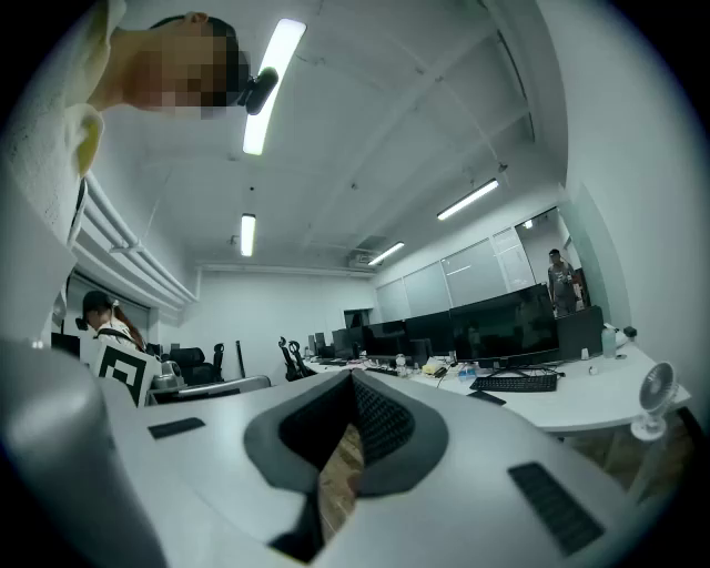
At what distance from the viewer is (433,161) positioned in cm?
234.1

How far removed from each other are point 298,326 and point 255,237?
229.6 centimetres

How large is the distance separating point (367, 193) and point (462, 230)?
207.9 centimetres

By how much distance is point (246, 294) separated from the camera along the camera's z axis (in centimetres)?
348.3

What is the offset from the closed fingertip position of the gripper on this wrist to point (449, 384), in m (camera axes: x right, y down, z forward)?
(0.584, 0.537, 0.736)

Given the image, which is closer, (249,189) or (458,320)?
(458,320)

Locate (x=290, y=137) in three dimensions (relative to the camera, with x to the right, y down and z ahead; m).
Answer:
(-0.765, -1.792, 1.533)

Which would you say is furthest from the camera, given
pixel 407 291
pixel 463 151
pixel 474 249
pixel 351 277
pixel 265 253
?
pixel 351 277

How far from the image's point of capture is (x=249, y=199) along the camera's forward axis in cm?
226.2

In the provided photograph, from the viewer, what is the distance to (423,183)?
2.58m

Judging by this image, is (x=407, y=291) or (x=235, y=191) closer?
(x=235, y=191)

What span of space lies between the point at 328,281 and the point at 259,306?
1987mm

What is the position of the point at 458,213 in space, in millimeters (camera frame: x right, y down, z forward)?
(2232, -1557, 3062)

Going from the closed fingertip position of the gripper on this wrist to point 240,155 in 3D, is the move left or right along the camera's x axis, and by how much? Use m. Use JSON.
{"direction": "left", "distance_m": 1.414}

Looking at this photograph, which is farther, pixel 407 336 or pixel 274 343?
pixel 274 343

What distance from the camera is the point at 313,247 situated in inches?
171.23

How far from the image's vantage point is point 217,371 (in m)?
2.23

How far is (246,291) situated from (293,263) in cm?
133.6

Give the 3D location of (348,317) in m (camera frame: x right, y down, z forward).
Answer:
(-0.158, 0.969, 5.088)

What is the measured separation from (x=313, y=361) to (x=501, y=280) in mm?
3544

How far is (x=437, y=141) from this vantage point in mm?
1922

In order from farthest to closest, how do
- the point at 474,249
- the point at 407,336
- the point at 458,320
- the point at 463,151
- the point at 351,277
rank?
the point at 351,277
the point at 474,249
the point at 463,151
the point at 407,336
the point at 458,320

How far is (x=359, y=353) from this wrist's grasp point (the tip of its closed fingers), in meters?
2.41

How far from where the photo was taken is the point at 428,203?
343.2cm

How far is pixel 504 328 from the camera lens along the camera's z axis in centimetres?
72.7

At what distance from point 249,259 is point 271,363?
248.4 cm

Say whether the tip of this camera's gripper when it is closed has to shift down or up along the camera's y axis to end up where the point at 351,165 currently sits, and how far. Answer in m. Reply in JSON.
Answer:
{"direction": "up", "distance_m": 1.771}
